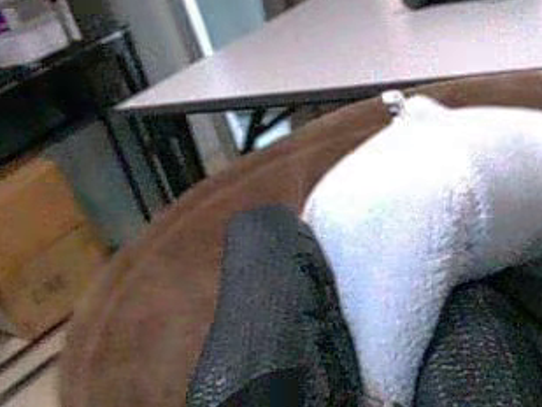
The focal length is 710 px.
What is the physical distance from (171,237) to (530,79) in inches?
15.62

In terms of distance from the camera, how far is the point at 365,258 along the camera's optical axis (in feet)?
0.232

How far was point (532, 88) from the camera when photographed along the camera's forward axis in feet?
2.031

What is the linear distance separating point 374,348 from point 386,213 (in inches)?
0.53

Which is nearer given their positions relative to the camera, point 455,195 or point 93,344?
point 455,195

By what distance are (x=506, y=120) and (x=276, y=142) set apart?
2.379 feet

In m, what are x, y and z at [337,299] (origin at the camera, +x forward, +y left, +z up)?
(0.070, -0.007, -0.009)

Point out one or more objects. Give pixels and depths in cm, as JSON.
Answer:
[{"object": "white fabric", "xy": [476, 216], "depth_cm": 6.8}]

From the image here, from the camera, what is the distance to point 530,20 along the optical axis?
2.699 feet

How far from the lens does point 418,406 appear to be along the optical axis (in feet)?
0.205

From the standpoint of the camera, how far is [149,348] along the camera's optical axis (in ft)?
2.442

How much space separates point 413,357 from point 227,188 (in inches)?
28.16

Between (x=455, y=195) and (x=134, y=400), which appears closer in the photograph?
(x=455, y=195)

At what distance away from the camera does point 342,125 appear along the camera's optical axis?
74.6cm

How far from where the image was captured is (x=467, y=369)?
0.062 metres

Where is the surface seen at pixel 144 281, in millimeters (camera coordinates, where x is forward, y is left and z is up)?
(758, 132, -82)

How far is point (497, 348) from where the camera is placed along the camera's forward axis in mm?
63
